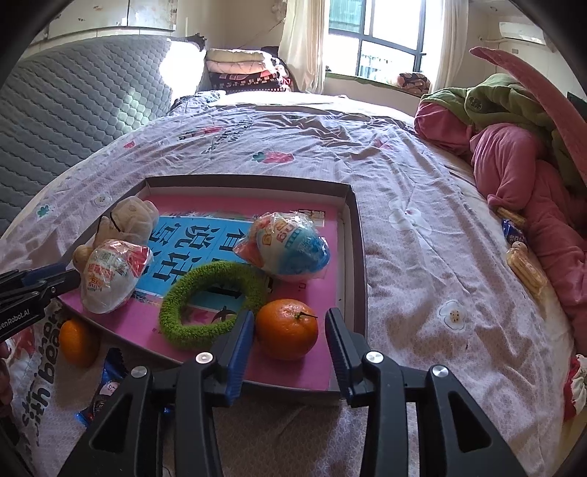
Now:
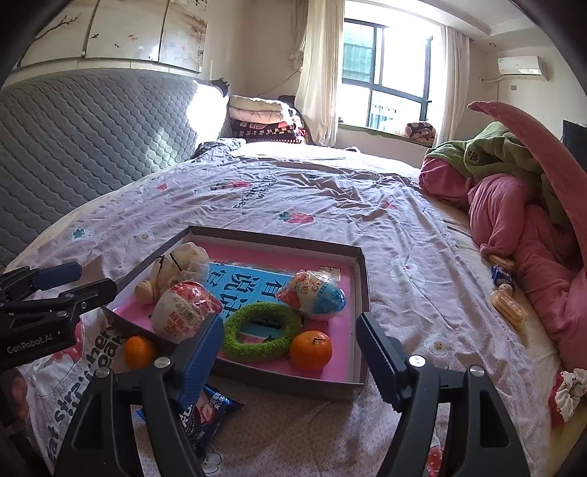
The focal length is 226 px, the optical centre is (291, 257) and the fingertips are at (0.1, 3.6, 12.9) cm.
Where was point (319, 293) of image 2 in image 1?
[288, 243]
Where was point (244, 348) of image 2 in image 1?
[185, 333]
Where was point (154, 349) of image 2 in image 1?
[89, 335]
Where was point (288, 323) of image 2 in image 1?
[249, 290]
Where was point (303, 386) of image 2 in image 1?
[261, 392]
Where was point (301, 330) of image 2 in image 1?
[268, 298]
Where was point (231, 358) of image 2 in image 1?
[170, 346]
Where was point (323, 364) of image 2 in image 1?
[302, 351]
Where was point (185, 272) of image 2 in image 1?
[124, 234]
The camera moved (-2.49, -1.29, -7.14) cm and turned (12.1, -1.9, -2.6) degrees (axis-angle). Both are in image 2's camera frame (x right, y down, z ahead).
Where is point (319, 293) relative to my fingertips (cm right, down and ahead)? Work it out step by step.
Same point in image 1: (288, 243)
Lens distortion: small
With the camera's turn undone = (288, 243) rotated by (-12.1, 1.9, 2.6) degrees = (295, 291)
Disparity in x = 295 − 319 = -24 px
Pixels from centre = 295 − 291 = 4 px
Depth = (focal length × move right − pixels from centre × move ahead) ÷ disparity = (226 × (-2.49) − 4 × (-7.14)) ÷ (-24) = (-562.74 − (-28.56)) ÷ (-24) = -534.18 ÷ (-24) = 22.3 cm
Right of the camera = (x − centre x) × depth ÷ focal length = (319 − 291) × 22.3 ÷ 226 = 2.8 cm
Down from the camera = (y − centre y) × depth ÷ focal length = (293 − 257) × 22.3 ÷ 226 = 3.6 cm
Offset = (right, down, depth) − fingertips = (2.8, 3.6, 22.3) − (0.1, 3.6, 12.9) = (2.7, 0.0, 9.4) cm
If I closed now, would that point be between the fingertips? no
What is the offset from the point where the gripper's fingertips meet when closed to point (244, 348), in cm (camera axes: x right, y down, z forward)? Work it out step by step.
Same point in image 1: (185, 333)
Lens distortion: too large to triangulate
Depth ≈ 18.4 cm
Right of the camera ≈ -4.1 cm
Down from the camera ≈ 8.0 cm
Offset = (right, down, depth) − fingertips = (-4.1, 8.0, 18.4) − (0.1, 3.6, 12.9) = (-4.2, 4.4, 5.5) cm
If I closed now, would that point be between the fingertips? no
